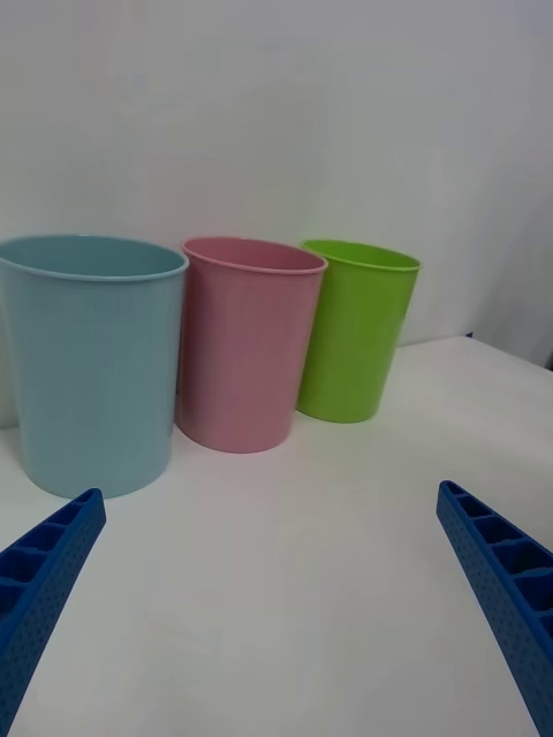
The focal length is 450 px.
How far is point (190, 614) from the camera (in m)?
0.34
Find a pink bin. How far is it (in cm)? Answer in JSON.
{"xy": [245, 342], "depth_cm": 47.6}
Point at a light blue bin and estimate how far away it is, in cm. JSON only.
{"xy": [93, 358], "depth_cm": 38.1}
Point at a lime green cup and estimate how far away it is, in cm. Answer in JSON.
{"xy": [354, 328], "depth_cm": 58.2}
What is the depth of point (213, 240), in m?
0.56
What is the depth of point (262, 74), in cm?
53.5
